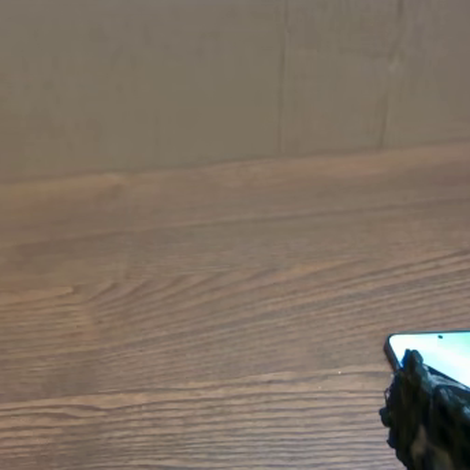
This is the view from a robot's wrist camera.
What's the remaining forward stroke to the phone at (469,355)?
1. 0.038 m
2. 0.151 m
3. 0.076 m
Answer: 2
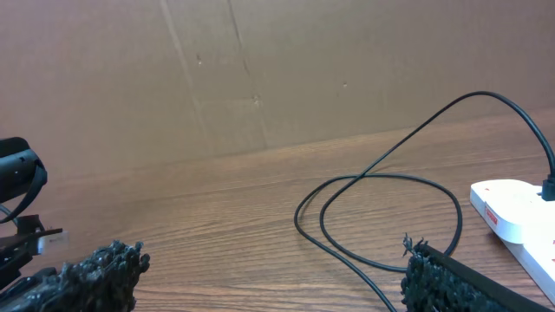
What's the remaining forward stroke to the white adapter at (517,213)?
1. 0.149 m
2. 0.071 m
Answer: 1
